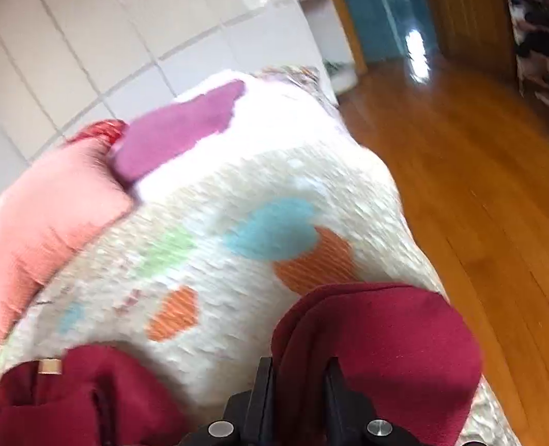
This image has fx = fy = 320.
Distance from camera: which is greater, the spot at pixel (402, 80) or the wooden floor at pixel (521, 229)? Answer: the spot at pixel (402, 80)
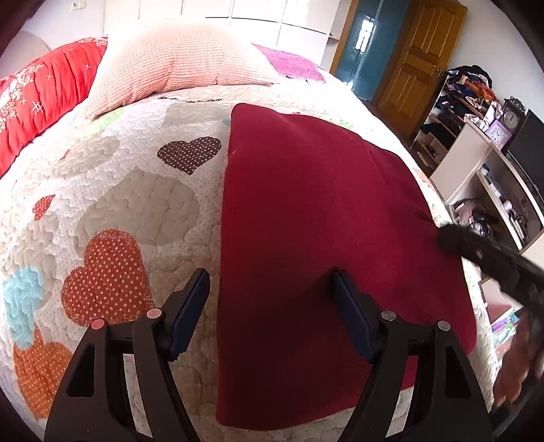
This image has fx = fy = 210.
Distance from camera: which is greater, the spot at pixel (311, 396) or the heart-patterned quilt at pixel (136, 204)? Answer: the heart-patterned quilt at pixel (136, 204)
